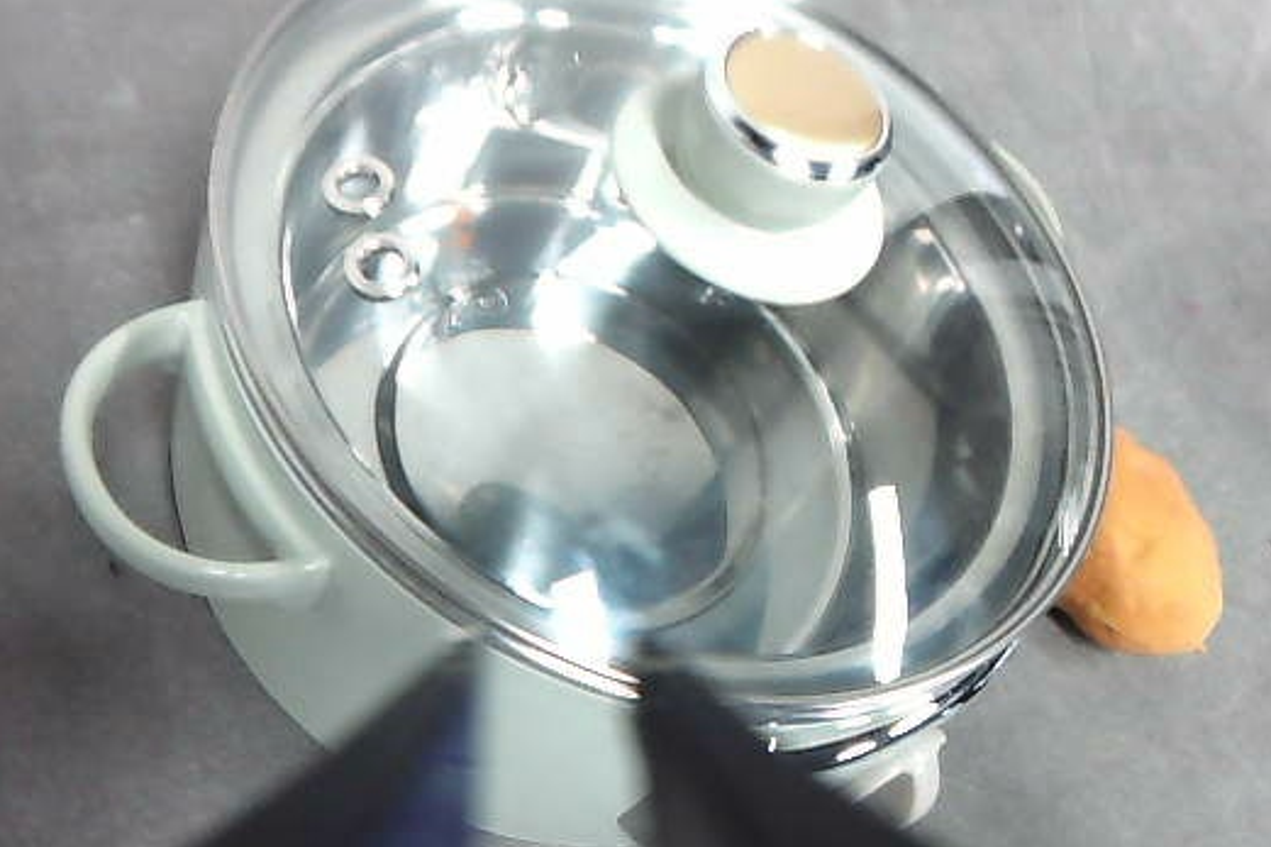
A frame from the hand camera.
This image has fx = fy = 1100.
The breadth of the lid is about 233 millimeters.
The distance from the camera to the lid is 405 millimeters.
